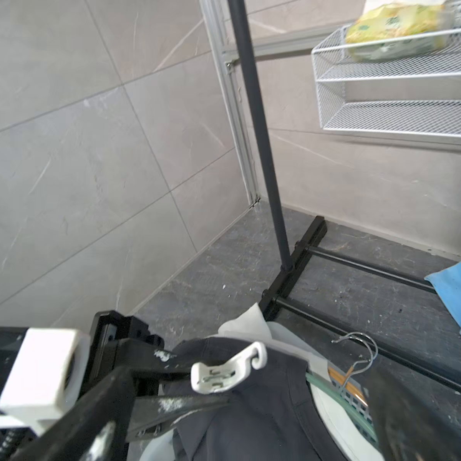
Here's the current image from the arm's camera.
The white clothespin near x=213, y=380: nearer than 3.3 cm to the end effector's fingertips?

no

